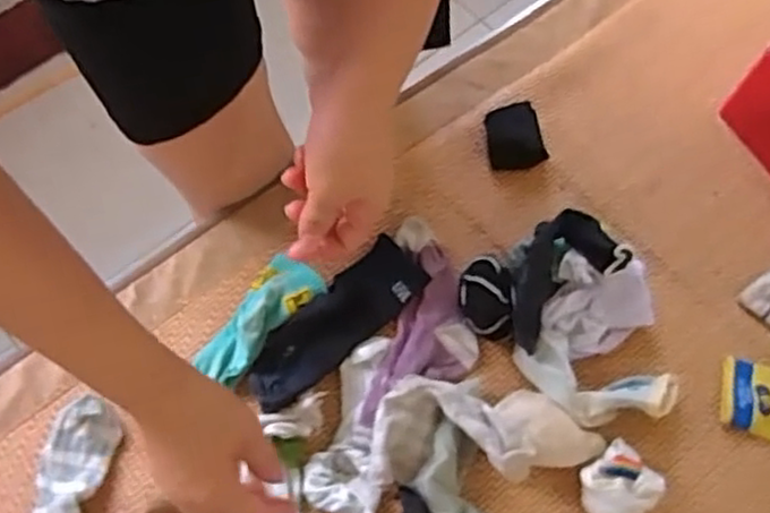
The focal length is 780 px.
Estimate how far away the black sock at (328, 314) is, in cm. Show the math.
Edge pixels: (252, 396), (414, 255)
True size ≈ 19.0 cm
Size in the image = sqrt((414 - 252)^2 + (396 - 255)^2) = 215 px
Distance from the camera = focal length * true size / size in the image = 780 * 19.0 / 215 = 68.9 cm
